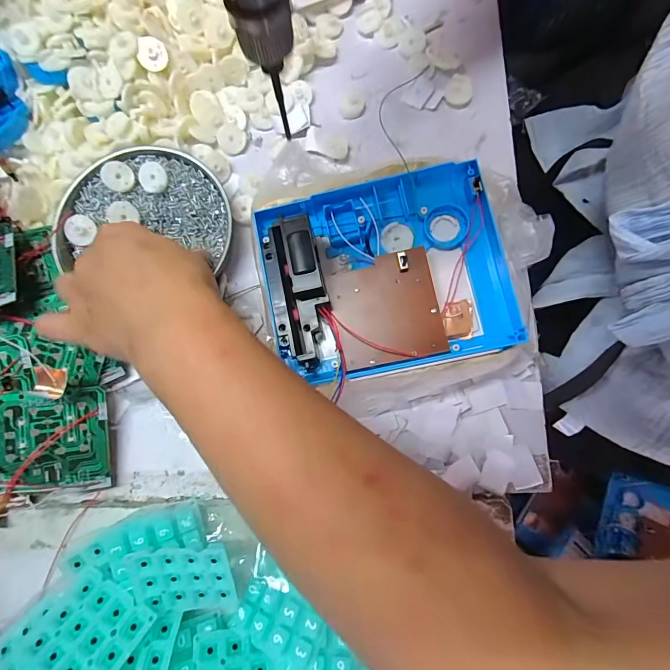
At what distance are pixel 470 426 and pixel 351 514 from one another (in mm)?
172

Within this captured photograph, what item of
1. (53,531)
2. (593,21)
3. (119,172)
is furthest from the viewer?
(593,21)

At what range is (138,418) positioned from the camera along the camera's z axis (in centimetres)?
29.5

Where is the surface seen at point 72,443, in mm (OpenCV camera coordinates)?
(-189, 78, 271)

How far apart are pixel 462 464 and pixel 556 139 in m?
0.327

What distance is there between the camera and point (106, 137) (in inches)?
12.03

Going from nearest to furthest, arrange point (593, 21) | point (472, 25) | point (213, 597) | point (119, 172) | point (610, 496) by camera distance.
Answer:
point (213, 597), point (119, 172), point (472, 25), point (610, 496), point (593, 21)

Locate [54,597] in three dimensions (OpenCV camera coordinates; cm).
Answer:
(-17.5, 16.4, 23.5)

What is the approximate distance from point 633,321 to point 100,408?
0.362 meters

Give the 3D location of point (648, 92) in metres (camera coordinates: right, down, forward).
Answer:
(0.179, -0.138, 0.221)

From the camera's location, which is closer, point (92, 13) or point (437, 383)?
point (437, 383)

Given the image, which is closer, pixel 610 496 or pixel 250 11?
pixel 250 11

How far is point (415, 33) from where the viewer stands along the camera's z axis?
33.2cm

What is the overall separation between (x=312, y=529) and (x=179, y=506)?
15.7 cm

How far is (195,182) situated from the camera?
1.008ft

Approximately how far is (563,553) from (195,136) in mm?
751

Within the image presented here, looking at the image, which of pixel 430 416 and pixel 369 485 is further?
pixel 430 416

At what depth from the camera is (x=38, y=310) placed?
27.5 cm

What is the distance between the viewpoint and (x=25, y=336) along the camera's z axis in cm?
27.0

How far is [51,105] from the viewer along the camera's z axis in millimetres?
314

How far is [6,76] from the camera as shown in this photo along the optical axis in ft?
1.023

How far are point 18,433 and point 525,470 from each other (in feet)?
1.180

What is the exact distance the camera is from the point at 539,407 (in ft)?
0.932
